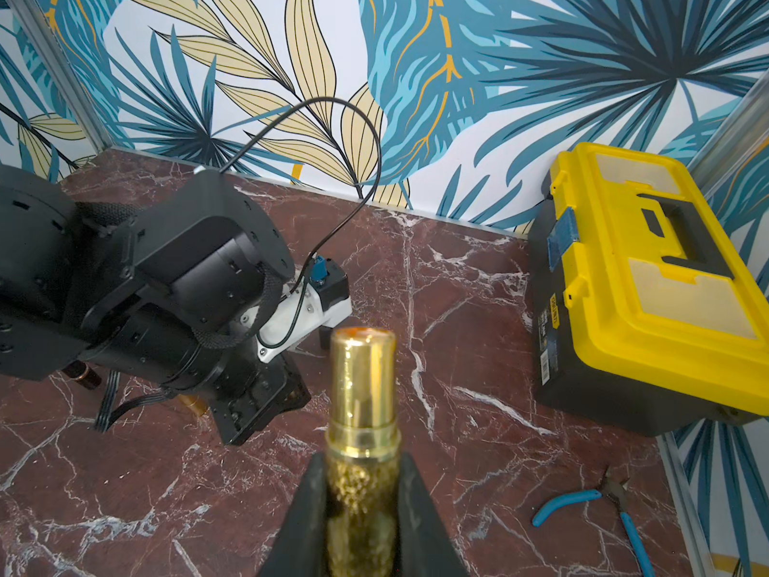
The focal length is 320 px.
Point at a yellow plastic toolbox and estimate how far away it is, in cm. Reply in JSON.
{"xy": [665, 345], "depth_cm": 28.9}
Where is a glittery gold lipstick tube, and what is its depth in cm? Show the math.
Location: (364, 437)
Endpoints: (326, 452), (399, 452)
Size in the image = 399 - 326 = 73 px
True size ~ 1.8 cm
Depth = focal length * true size / size in the image = 320 * 1.8 / 73 = 7.9 cm
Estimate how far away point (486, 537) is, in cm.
34.1
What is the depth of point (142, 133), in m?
0.767
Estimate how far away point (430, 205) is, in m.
0.682
